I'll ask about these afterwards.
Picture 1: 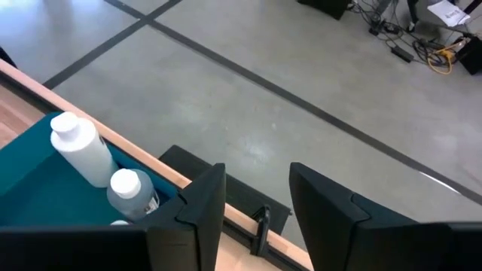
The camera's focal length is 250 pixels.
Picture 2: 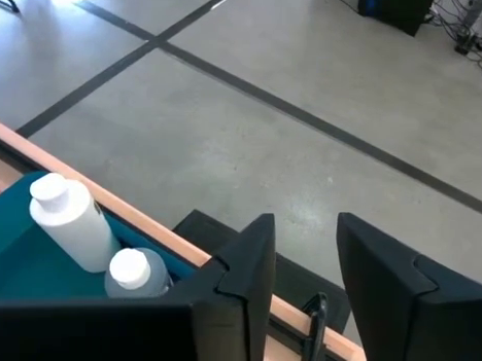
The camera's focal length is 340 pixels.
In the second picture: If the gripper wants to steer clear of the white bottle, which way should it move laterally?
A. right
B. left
A. right
